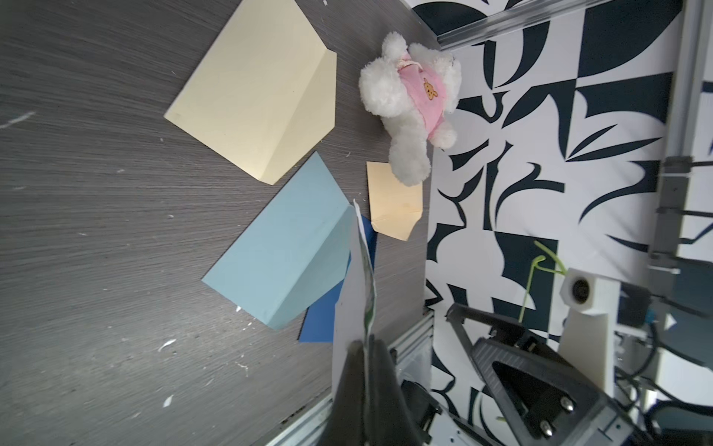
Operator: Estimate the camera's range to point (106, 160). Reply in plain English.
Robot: Approximately 212 mm.
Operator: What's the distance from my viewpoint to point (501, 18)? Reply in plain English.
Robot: 595 mm or so.
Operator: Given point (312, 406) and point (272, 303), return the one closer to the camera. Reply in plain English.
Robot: Point (272, 303) is closest.
